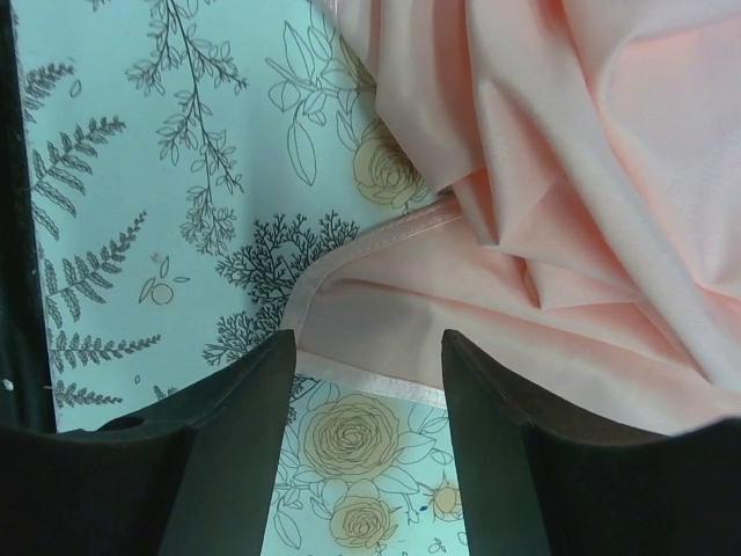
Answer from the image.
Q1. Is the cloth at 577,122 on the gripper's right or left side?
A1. Right.

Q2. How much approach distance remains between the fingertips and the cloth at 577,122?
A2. 0.9 in.

